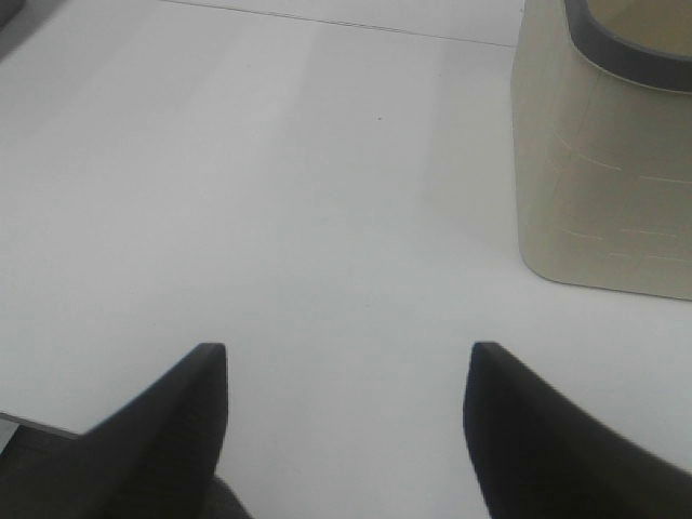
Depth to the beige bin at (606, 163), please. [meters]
0.337
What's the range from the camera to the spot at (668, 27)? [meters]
0.546
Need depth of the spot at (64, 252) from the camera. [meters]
0.455
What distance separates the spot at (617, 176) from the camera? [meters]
0.341
